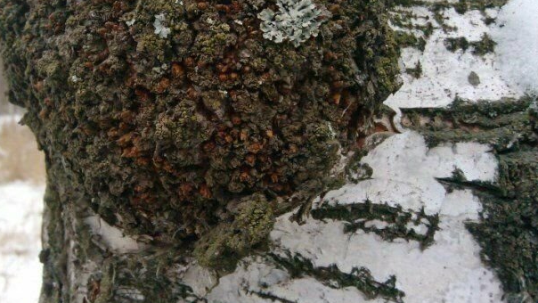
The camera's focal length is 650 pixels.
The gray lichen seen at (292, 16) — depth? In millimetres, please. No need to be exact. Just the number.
366

